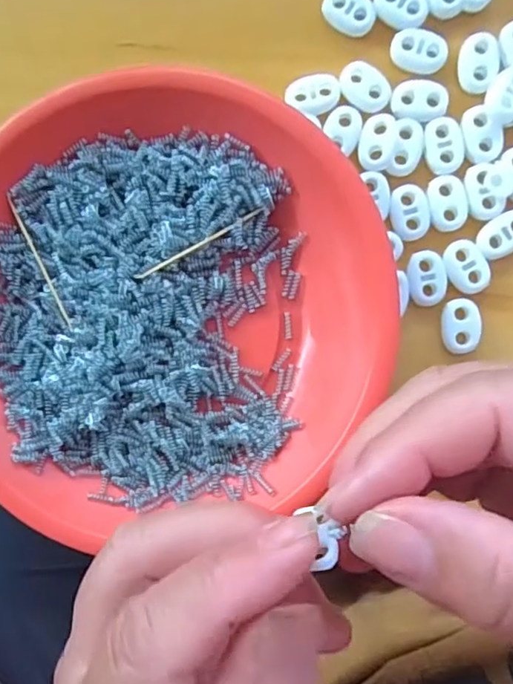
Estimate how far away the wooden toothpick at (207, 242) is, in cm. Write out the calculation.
Endpoints: (137, 279), (265, 209)
Physical span ≈ 6.1 cm
Span in pixels = √((265 − 137)² + (279 − 209)²) = 146 px
Focal length ≈ 570 px
Depth = focal length × physical span / span in pixels = 570 × 6.1 / 146 = 23.8 cm
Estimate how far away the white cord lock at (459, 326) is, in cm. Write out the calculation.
Endpoints: (461, 297), (461, 355)
Physical span ≈ 2.4 cm
Span in pixels = 355 − 297 = 58 px
Depth = focal length × physical span / span in pixels = 570 × 2.4 / 58 = 23.6 cm
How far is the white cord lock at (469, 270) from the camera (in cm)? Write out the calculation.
Endpoints: (450, 243), (482, 290)
Physical span ≈ 2.3 cm
Span in pixels = √((482 − 450)² + (290 − 243)²) = 57 px
Depth = focal length × physical span / span in pixels = 570 × 2.3 / 57 = 23.0 cm
